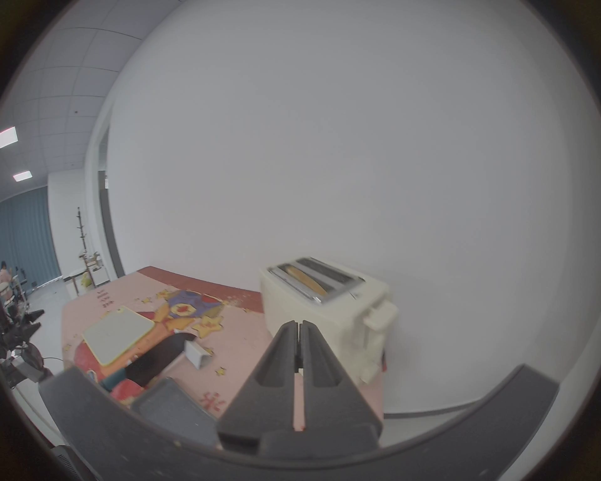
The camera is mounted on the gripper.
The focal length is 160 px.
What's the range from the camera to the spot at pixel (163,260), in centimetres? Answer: 69.1cm
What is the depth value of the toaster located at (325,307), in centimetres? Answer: 17.8cm
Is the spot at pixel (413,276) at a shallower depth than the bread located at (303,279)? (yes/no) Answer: no
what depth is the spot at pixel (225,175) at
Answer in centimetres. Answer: 44.6cm
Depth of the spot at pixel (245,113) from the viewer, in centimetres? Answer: 37.8cm
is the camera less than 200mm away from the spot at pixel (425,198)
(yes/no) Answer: no
